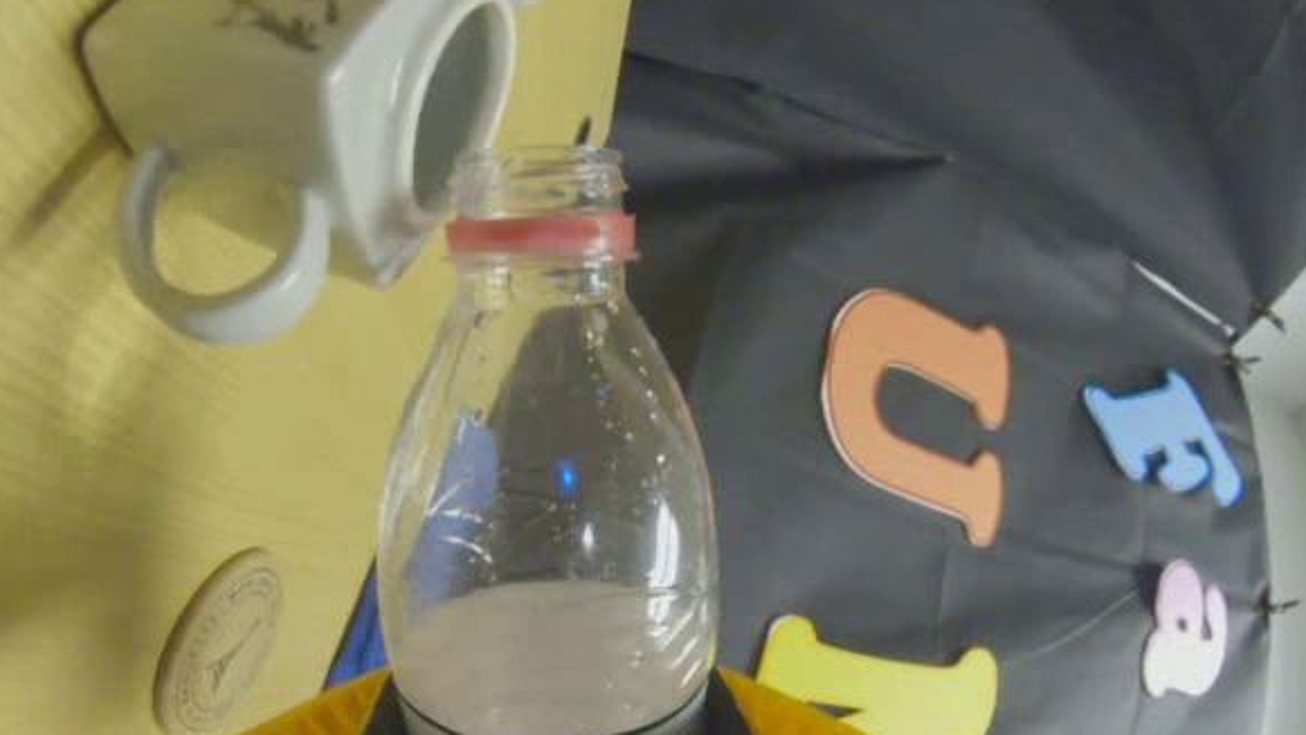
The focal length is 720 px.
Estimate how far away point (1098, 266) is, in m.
1.098
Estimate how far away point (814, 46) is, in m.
0.918
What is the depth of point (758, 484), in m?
0.719
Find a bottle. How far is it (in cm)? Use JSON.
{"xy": [549, 495], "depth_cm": 10.7}
